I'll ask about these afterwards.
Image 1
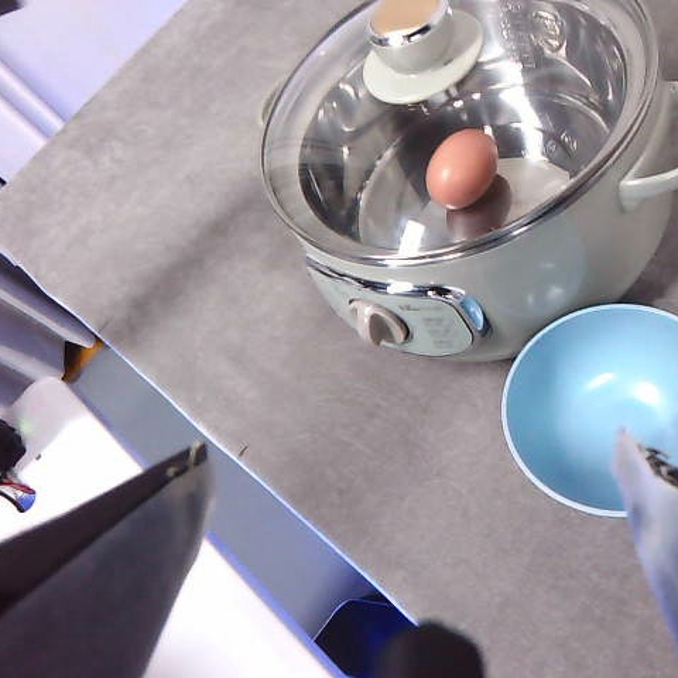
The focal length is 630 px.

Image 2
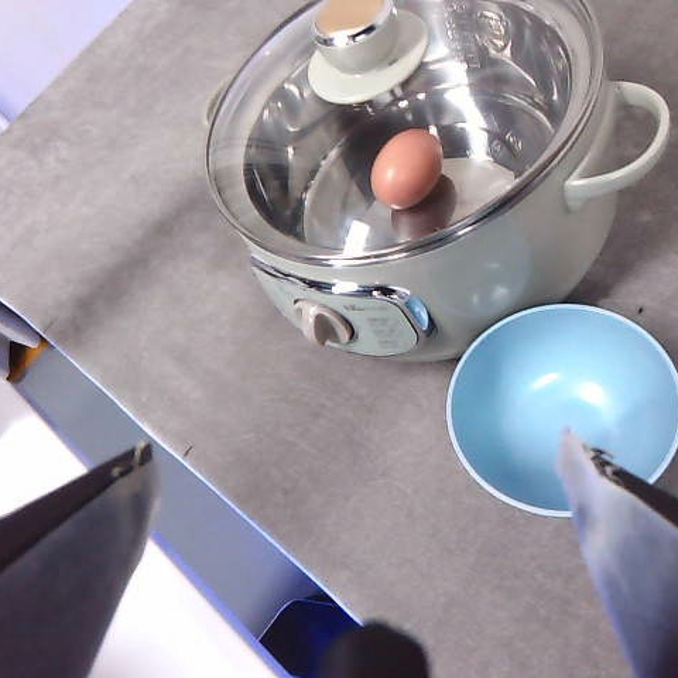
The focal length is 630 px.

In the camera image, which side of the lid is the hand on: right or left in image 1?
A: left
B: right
A: left
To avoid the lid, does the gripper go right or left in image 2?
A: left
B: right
A: left
